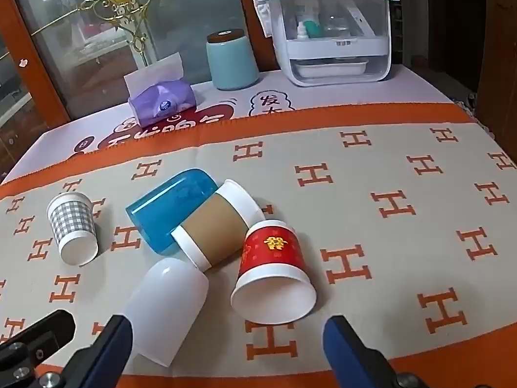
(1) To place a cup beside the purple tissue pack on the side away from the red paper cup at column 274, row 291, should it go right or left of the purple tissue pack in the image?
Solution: Left
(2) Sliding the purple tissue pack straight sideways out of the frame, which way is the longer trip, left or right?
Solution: Right
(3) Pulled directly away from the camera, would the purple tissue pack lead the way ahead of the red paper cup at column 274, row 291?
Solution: Yes
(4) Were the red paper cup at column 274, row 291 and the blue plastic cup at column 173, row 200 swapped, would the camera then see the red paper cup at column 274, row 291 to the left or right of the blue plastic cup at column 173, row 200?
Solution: Left
